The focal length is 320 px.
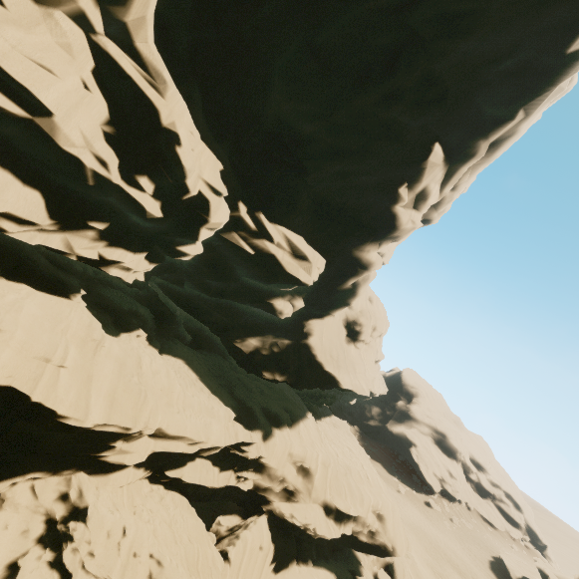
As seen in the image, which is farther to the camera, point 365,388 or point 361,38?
point 365,388

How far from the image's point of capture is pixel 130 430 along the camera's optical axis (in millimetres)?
12261

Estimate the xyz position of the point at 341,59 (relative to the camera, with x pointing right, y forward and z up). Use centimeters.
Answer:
(255, 1514, 1125)

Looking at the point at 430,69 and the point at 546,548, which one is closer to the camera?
the point at 430,69

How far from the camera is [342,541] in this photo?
25942 mm

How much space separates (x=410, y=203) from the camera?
2159cm

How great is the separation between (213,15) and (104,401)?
14751 mm

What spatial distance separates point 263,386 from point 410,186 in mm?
20165

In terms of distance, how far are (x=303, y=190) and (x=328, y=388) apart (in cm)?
1484

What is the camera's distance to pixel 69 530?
444 inches

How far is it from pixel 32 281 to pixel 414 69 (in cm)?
1974

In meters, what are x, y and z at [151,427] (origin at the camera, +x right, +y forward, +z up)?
(-5.49, 13.13, -5.50)

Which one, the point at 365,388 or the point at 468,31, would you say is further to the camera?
the point at 365,388

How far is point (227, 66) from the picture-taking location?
45.7ft

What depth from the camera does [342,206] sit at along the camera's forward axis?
20821mm

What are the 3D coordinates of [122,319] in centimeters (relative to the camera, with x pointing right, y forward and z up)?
(-877, 1705, -155)

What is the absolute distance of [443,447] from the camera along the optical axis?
6838 cm

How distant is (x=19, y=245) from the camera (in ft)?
36.5

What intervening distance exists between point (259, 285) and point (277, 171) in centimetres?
732

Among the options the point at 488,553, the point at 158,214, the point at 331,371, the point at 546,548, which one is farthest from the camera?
the point at 546,548

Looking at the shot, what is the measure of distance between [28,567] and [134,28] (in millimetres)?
15989

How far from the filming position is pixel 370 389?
27263 mm

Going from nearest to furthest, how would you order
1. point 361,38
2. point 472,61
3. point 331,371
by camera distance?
point 361,38 < point 472,61 < point 331,371
